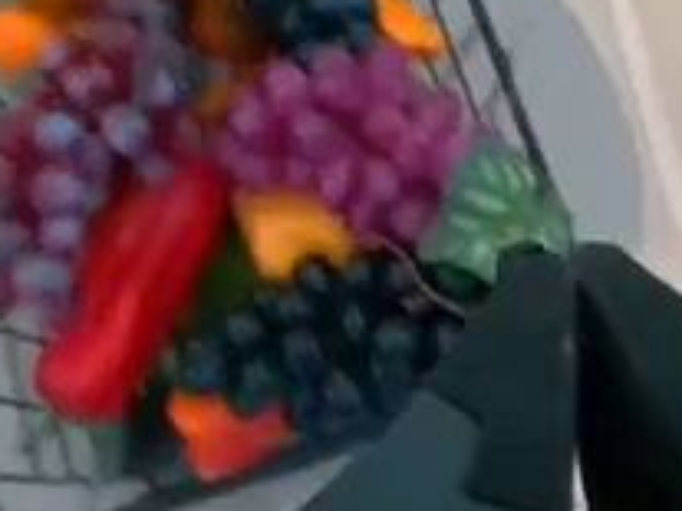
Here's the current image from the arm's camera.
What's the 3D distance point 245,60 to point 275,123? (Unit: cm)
6
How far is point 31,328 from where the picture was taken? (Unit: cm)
50
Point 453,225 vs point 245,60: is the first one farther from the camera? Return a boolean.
False
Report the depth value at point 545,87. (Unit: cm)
54
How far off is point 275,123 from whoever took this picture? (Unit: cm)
40
